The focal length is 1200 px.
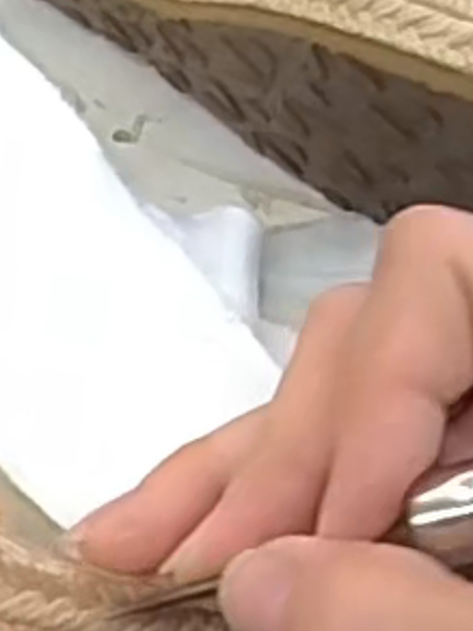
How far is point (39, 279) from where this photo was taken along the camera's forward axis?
27.0 centimetres

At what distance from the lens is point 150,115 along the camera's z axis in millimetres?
312

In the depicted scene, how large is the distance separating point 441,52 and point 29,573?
0.369 feet

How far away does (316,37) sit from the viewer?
0.728 ft

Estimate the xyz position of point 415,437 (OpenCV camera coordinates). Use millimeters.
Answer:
(23, 16, 157)

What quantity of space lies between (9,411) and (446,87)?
4.62 inches

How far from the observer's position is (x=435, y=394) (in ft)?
0.513

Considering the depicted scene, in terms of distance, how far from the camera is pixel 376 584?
0.142m

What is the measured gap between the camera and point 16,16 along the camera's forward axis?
328 millimetres

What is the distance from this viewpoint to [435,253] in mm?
154

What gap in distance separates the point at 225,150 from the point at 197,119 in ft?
0.040

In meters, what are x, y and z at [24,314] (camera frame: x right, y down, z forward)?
(-0.047, 0.000, 0.268)

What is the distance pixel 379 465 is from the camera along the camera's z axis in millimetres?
156

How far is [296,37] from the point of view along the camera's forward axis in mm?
225

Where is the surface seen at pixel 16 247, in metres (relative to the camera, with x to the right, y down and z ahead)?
(-0.050, -0.015, 0.271)
